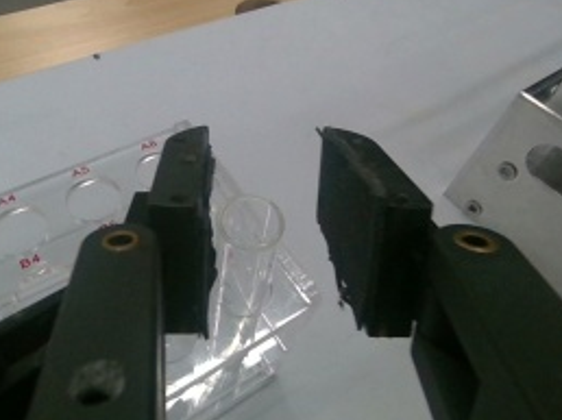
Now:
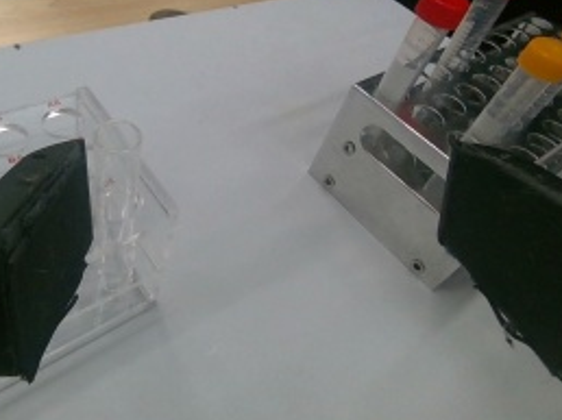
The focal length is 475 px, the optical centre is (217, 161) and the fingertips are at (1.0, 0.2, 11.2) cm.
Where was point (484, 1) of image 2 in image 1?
out of view
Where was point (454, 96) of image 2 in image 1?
out of view
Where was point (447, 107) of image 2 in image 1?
out of view
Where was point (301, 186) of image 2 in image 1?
[437, 213]
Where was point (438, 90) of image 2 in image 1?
out of view
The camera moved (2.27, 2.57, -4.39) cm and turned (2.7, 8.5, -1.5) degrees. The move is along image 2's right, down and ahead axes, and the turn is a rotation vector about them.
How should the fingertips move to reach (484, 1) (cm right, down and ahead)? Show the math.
In image 1: out of view, so can't triangulate
Estimated depth: about 26.3 cm
Right of the camera: about 15.0 cm
Down from the camera: about -9.0 cm
From the fingertips = (right, down, depth) - fingertips = (15.0, -9.0, 26.3) - (1.0, 0.2, 11.2) = (14.0, -9.2, 15.1) cm
Between the fingers? no
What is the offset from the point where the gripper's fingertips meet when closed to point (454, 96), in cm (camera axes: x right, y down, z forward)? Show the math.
In image 1: out of view, so can't triangulate
Estimated depth: about 26.9 cm
Right of the camera = (x - centre x) * depth / focal length = (454 - 217) * 26.9 / 475 = 13.4 cm
Down from the camera = (y - centre y) * depth / focal length = (96 - 161) * 26.9 / 475 = -3.7 cm
From the fingertips = (right, down, depth) - fingertips = (13.4, -3.7, 26.9) - (1.0, 0.2, 11.2) = (12.4, -3.9, 15.7) cm
Between the fingers? no
